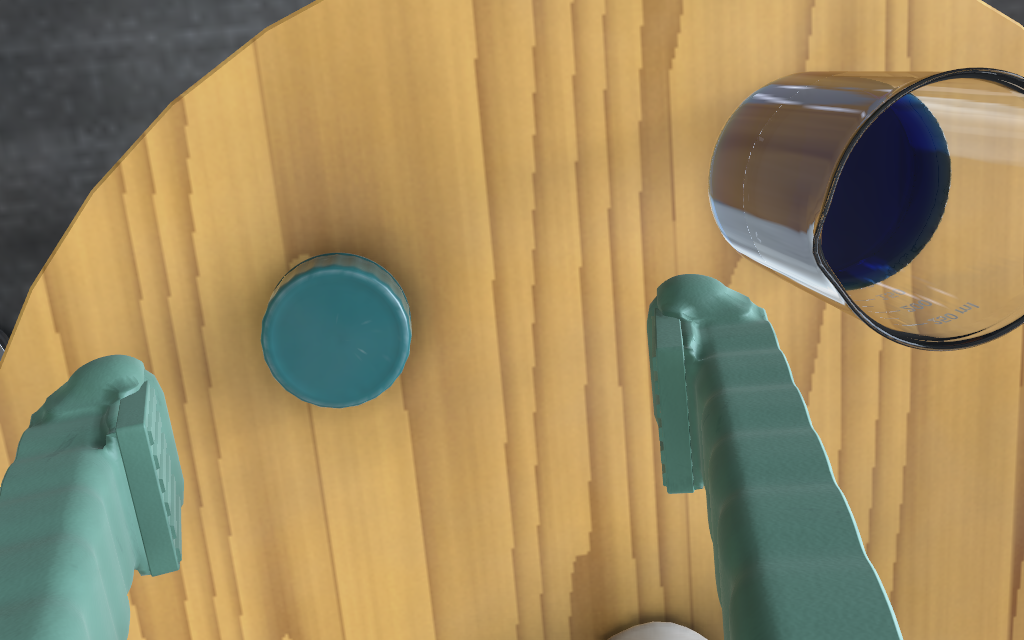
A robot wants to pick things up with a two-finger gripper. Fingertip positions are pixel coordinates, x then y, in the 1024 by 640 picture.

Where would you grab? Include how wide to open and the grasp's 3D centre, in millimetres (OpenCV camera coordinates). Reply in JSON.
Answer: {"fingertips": [[230, 306], [441, 342]], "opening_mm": 69, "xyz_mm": [-57, 2, 320]}

